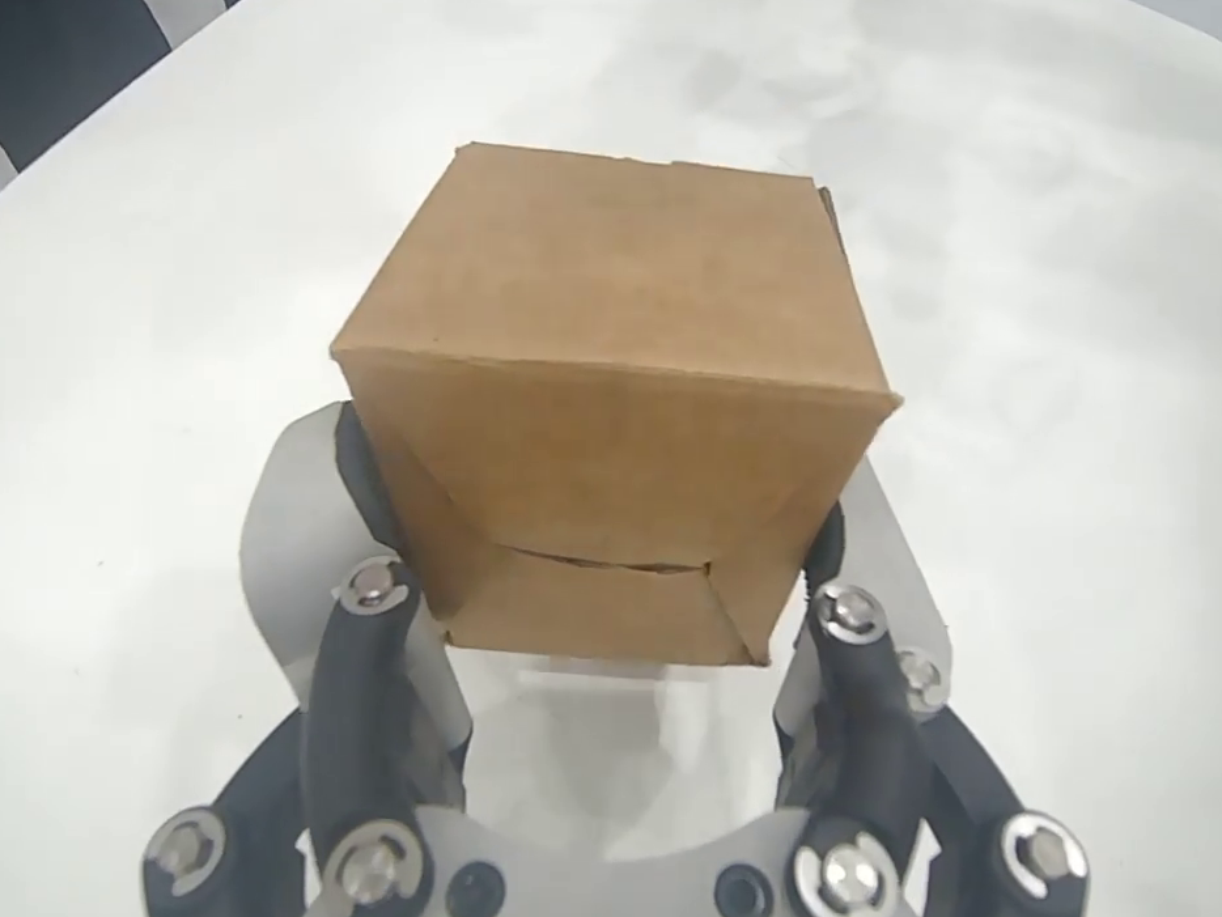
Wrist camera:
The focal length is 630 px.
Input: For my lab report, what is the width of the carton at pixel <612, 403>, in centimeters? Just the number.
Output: 7.7
